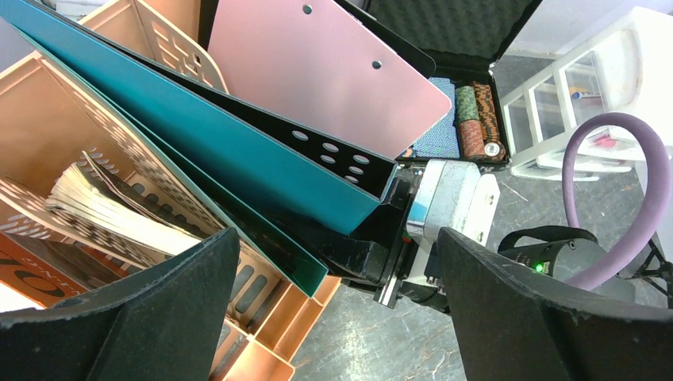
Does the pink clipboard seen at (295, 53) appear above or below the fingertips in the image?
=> Above
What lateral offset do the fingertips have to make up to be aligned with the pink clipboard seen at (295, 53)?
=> Left 1.5 in
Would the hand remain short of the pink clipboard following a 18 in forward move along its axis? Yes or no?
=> No
